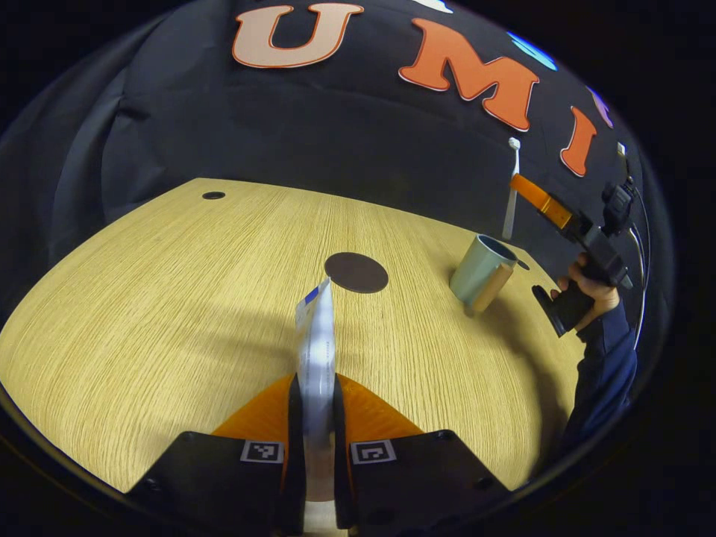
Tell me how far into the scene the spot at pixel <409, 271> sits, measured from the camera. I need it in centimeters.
Somewhere near 38.0 cm.

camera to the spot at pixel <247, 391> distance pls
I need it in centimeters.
15.5 cm, roughly.

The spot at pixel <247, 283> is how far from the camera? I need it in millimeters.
Roughly 261 mm from the viewpoint.

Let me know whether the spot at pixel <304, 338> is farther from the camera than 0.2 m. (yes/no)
no

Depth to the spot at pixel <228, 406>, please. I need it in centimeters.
Its depth is about 13.7 cm.

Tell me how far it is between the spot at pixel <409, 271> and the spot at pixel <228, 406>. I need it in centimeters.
They're about 32.5 cm apart.

